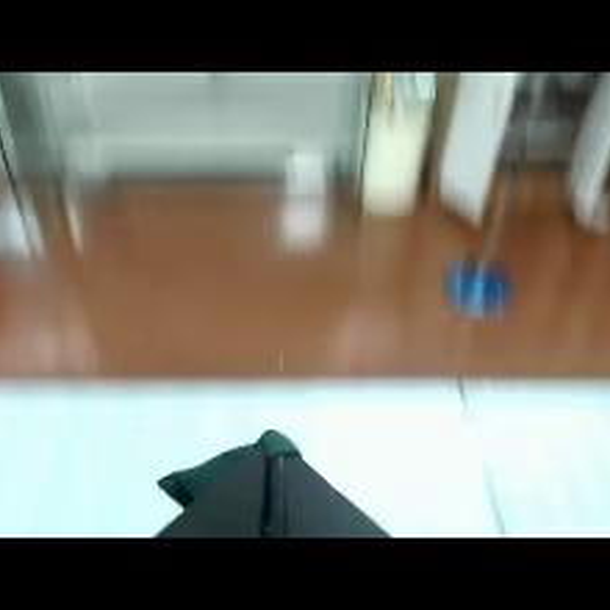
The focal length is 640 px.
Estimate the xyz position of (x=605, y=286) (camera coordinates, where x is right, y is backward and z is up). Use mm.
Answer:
(514, -1133, 30)

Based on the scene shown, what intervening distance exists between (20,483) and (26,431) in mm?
80

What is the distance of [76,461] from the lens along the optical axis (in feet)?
2.539

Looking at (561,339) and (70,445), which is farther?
(561,339)

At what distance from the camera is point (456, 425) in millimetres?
865

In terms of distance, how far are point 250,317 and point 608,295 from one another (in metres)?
0.607

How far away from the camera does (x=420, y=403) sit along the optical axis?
0.890 metres

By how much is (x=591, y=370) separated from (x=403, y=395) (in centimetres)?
30.2

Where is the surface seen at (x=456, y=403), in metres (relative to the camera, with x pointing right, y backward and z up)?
(0.210, -0.896, -0.138)

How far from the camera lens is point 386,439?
83.8 cm

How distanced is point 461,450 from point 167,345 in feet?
1.471

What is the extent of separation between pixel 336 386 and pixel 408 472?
162 mm

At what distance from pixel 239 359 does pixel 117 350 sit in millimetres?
185

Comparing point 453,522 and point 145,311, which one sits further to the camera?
point 145,311

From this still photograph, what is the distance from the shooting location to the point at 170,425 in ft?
2.720

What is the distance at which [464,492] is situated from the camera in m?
0.786

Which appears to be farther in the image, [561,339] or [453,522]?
[561,339]

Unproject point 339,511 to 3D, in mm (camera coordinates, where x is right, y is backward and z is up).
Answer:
(8, -144, -47)

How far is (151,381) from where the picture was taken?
2.954 ft

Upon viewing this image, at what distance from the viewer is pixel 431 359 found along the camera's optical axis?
974 mm

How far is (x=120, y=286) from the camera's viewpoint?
1.057 metres
